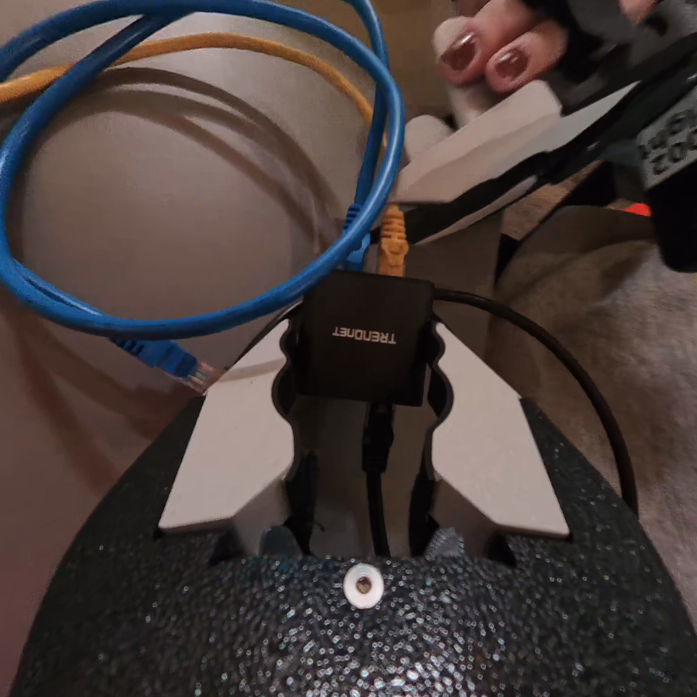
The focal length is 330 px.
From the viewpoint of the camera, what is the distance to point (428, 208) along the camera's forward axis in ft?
0.503

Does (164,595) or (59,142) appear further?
(59,142)

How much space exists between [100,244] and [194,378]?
0.072 meters

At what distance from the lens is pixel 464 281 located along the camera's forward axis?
0.671ft

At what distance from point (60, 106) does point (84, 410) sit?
12.8cm

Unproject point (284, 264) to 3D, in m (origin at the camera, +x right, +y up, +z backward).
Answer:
(-0.031, 0.041, -0.166)

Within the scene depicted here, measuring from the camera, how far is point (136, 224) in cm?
14.7

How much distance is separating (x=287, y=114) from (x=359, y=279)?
123 mm

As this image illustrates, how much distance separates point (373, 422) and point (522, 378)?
15.1 centimetres

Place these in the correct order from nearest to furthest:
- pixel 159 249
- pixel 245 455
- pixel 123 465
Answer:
1. pixel 245 455
2. pixel 123 465
3. pixel 159 249

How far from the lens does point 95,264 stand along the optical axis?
0.454 feet

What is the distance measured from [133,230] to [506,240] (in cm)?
31.9

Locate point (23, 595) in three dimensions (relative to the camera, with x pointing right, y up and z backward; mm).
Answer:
(-105, -80, -109)

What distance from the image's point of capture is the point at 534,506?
6.3 centimetres

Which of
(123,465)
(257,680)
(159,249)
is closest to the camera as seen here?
(257,680)

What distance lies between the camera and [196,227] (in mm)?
156

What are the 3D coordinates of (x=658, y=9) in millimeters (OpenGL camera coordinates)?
(101, 110, -106)

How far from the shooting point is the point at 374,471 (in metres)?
0.132

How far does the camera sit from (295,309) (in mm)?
156

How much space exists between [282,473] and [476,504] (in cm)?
4.0

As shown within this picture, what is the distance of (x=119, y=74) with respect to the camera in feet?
0.522

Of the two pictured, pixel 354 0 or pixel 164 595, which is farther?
pixel 354 0
